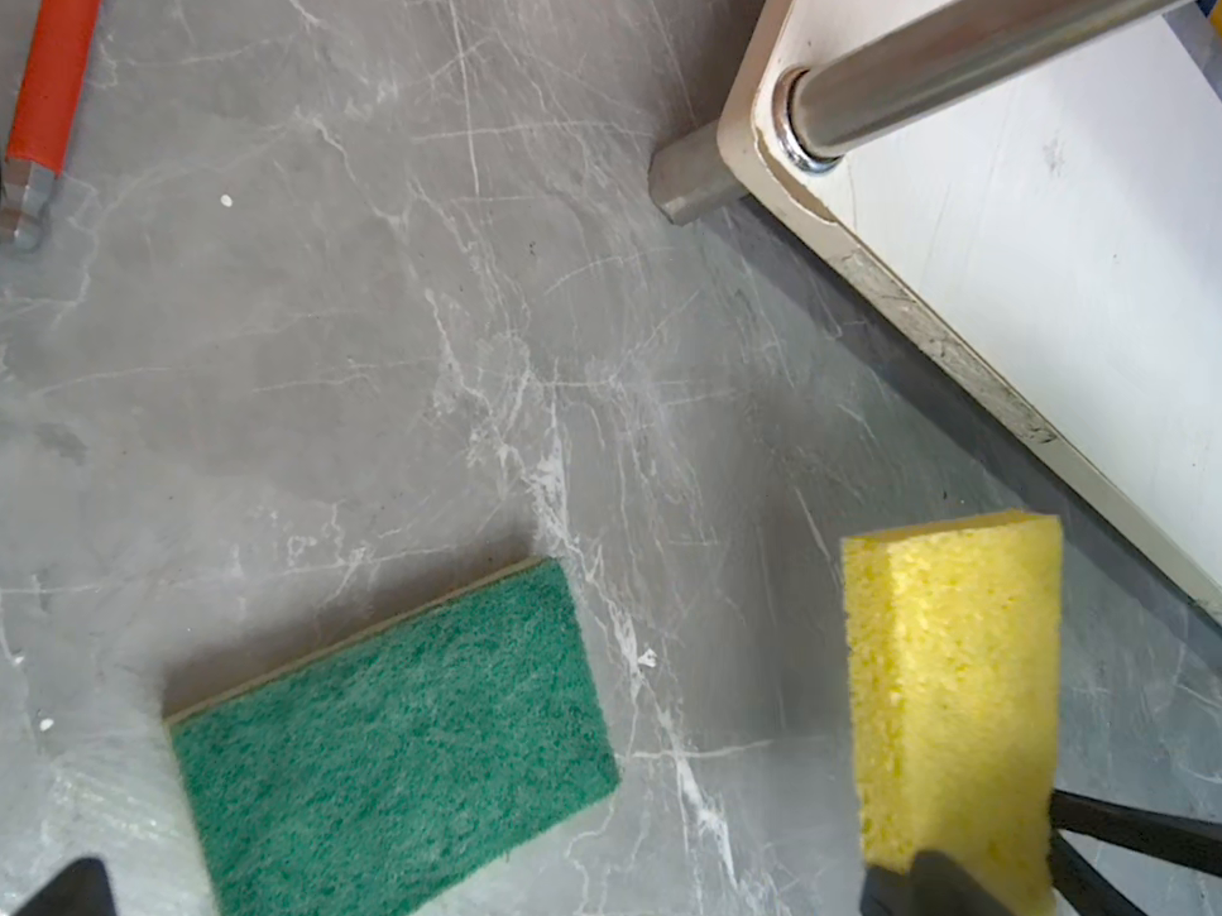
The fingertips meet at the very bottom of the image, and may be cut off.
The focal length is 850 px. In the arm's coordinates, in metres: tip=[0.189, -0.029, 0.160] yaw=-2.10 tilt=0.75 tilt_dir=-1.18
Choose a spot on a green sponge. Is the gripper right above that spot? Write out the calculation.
Green sponge: at (377, 768)
Spot straight below the gripper: (253, 692)
Gap right in the image ≈ 0.032 m
Gap up in the image ≈ -0.021 m
Image right, in the arm's axes = (cos(yaw), sin(yaw)) = (cos(-2.10), sin(-2.10)) = (-0.505, -0.863)
Image up, in the arm's axes = (-sin(yaw), cos(yaw)) = (0.863, -0.505)
Move = gap right × image right + gap up × image up = 0.032 × (-0.505, -0.863) + (-0.021) × (0.863, -0.505) = (-0.034, -0.017) m
New position = tip + move = (0.189, -0.029) + (-0.034, -0.017) = (0.155, -0.046) m
Distance to move = √((-0.034)² + (-0.017)²) = 0.038 m
Lined up (within 0.02 m)? 0.038 ≥ 0.02, so no
